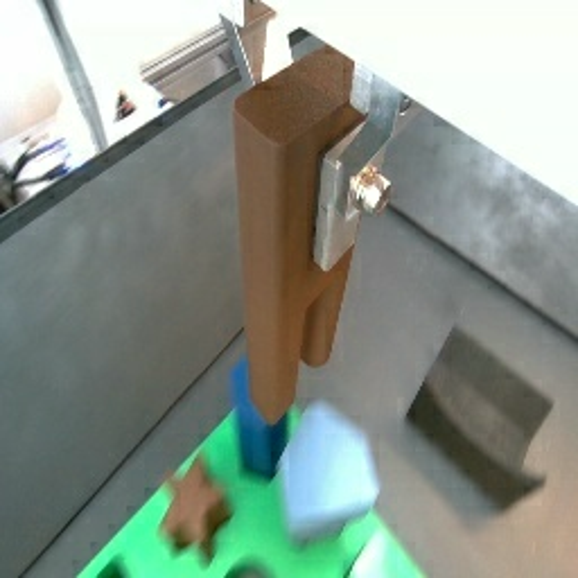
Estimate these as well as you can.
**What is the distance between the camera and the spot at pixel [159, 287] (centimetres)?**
Maybe 41.3cm.

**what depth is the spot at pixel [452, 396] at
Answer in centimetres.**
Close to 42.8cm.

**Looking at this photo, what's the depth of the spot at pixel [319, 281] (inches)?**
Close to 6.7in.

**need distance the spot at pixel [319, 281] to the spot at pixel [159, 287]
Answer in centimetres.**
Straight line: 29.2cm.

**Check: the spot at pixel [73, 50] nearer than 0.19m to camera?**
No.

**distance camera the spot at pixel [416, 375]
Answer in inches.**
Looks like 17.7in.

